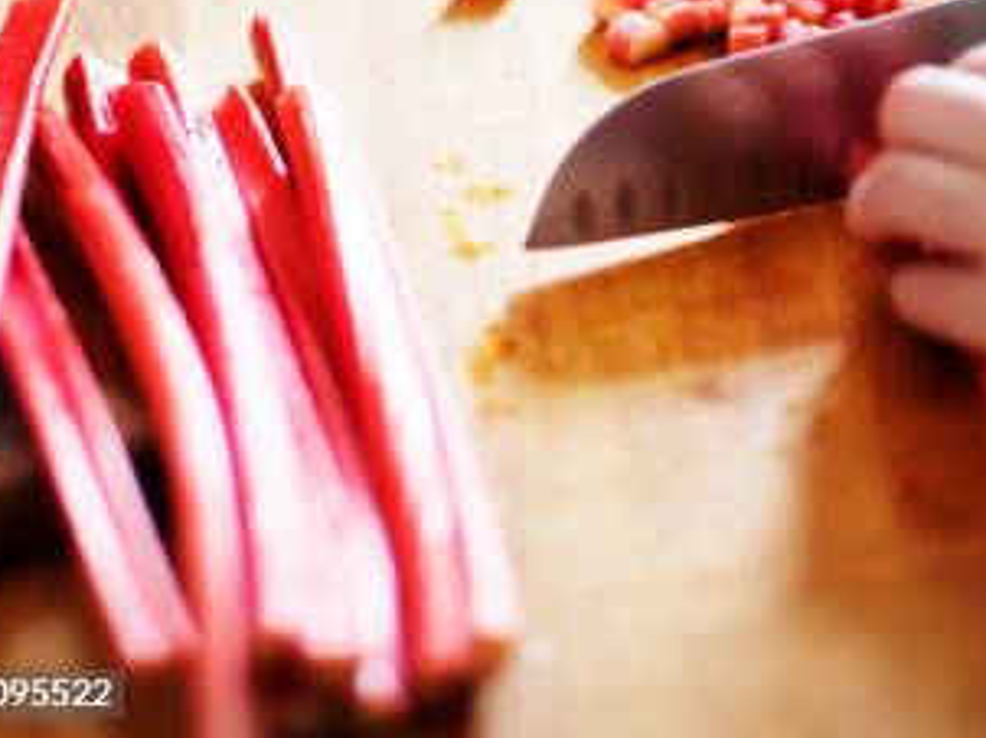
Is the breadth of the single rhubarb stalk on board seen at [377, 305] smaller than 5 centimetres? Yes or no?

yes

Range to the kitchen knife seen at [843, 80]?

That's 90.4 centimetres.

